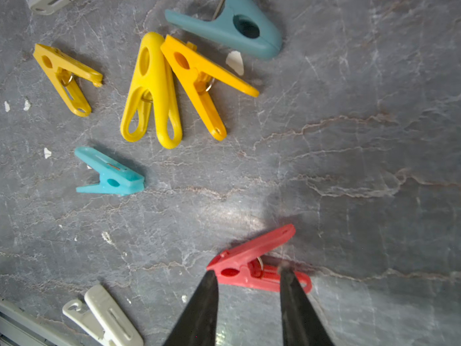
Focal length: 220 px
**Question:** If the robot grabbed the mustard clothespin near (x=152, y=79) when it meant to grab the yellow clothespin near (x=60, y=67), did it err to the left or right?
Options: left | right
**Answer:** right

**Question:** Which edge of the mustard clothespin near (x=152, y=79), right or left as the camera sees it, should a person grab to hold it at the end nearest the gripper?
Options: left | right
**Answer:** right

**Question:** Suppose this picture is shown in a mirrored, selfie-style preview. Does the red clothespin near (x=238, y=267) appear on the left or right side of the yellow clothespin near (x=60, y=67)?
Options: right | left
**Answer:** left

